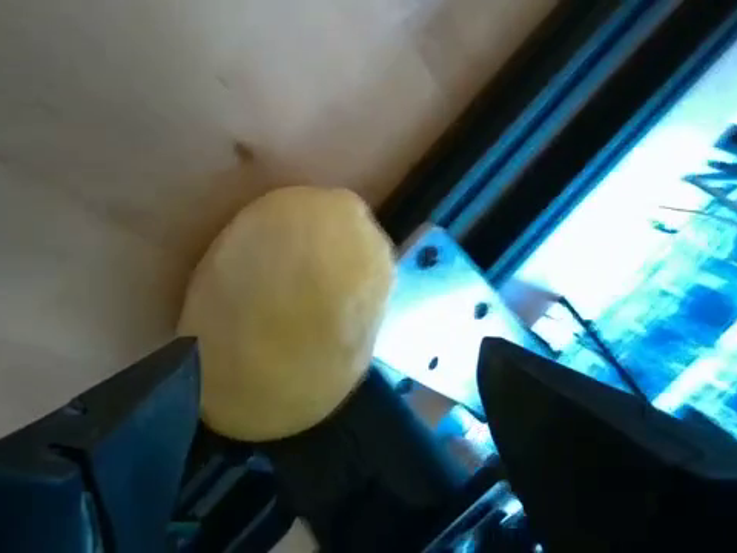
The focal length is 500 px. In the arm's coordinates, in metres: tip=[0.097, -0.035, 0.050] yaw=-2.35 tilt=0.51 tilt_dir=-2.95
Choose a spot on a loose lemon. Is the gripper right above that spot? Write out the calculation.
Loose lemon: pixel (287, 307)
Spot straight below the gripper: (307, 301)
Gap right in the image ~ -0.004 m
Gap up in the image ~ -0.003 m
Image right, in the arm's axes = (cos(yaw), sin(yaw)) = (cos(-2.35), sin(-2.35)) = (-0.703, -0.711)
Image up, in the arm's axes = (-sin(yaw), cos(yaw)) = (0.711, -0.703)
Move = gap right * image right + gap up * image up = -0.004 * (-0.703, -0.711) + (-0.003) * (0.711, -0.703) = (0.001, 0.005) m
Goal = tip + move = (0.097, -0.035) + (0.001, 0.005) = (0.098, -0.030) m
Length of the move = sqrt(0.001**2 + 0.005**2) = 0.005 m
Lined up (within 0.02 m)? 0.005 < 0.02, so yes
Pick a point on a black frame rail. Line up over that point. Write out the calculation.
Black frame rail: pixel (502, 169)
Spot straight below the gripper: (307, 301)
Gap right in the image ~ 0.085 m
Gap up in the image ~ 0.008 m
Image right, in the arm's axes = (cos(yaw), sin(yaw)) = (cos(-2.35), sin(-2.35)) = (-0.703, -0.711)
Image up, in the arm's axes = (-sin(yaw), cos(yaw)) = (0.711, -0.703)
Move = gap right * image right + gap up * image up = 0.085 * (-0.703, -0.711) + 0.008 * (0.711, -0.703) = (-0.054, -0.066) m
Goal = tip + move = (0.097, -0.035) + (-0.054, -0.066) = (0.043, -0.101) m
Length of the move = sqrt((-0.054)**2 + (-0.066)**2) = 0.085 m
Lined up already (within 0.02 m)? 0.085 >= 0.02, so no
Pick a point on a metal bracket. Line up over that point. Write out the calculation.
Metal bracket: pixel (449, 284)
Spot straight below the gripper: (307, 301)
Gap right in the image ~ 0.067 m
Gap up in the image ~ -0.031 m, after correcting for the viewing angle (in raw pixels, the point is above the landing spot)
Image right, in the arm's axes = (cos(yaw), sin(yaw)) = (cos(-2.35), sin(-2.35)) = (-0.703, -0.711)
Image up, in the arm's axes = (-sin(yaw), cos(yaw)) = (0.711, -0.703)
Move = gap right * image right + gap up * image up = 0.067 * (-0.703, -0.711) + (-0.031) * (0.711, -0.703) = (-0.069, -0.026) m
Goal = tip + move = (0.097, -0.035) + (-0.069, -0.026) = (0.028, -0.061) m
Length of the move = sqrt((-0.069)**2 + (-0.026)**2) = 0.074 m
Lined up already (within 0.02 m)? 0.074 >= 0.02, so no
